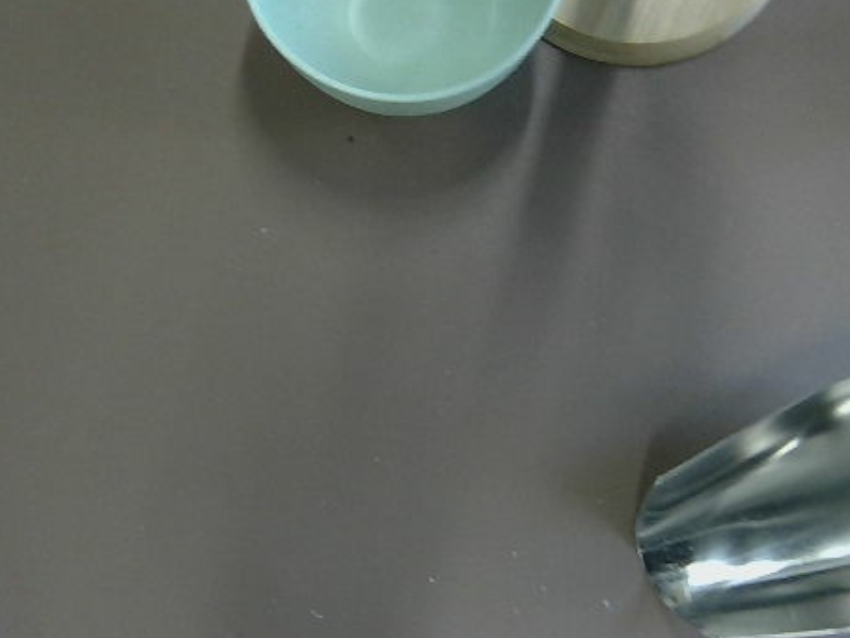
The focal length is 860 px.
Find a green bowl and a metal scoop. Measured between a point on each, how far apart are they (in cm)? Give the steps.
Green bowl: pixel (399, 12), depth ≈ 39.6 cm
Metal scoop: pixel (837, 508), depth ≈ 34.7 cm
Difference in the image plane ≈ 28.3 cm
Depth difference = 39.6 - 34.7 = 4.9 cm
Distance = √(difference in the image plane² + depth difference²) = √(28.3² + 4.9²) = 28.7 cm
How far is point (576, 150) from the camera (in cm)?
39.3
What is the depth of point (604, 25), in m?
0.391
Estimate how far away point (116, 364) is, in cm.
38.5
